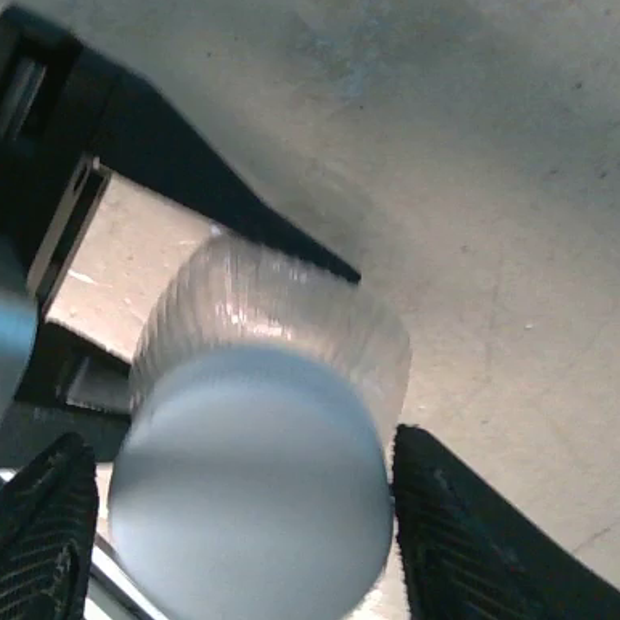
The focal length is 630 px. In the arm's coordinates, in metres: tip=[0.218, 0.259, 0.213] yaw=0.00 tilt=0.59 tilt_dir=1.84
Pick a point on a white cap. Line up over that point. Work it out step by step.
White cap: at (251, 501)
Spot straight below the gripper: (244, 464)
Gap right in the picture ≈ 0.003 m
Gap up in the picture ≈ -0.002 m
Picture right, in the arm's axes = (cos(yaw), sin(yaw)) = (cos(0.00), sin(0.00)) = (1.000, 0.000)
Picture up, in the arm's axes = (-sin(yaw), cos(yaw)) = (0.000, 1.000)
Move = gap right × picture right + gap up × picture up = 0.003 × (1.000, 0.000) + (-0.002) × (0.000, 1.000) = (0.003, -0.002) m
Target = tip + move = (0.218, 0.259) + (0.003, -0.002) = (0.221, 0.257) m
Length of the move = √(0.003² + (-0.002)²) = 0.004 m
Lined up already (within 0.02 m)? 0.004 < 0.02, so yes
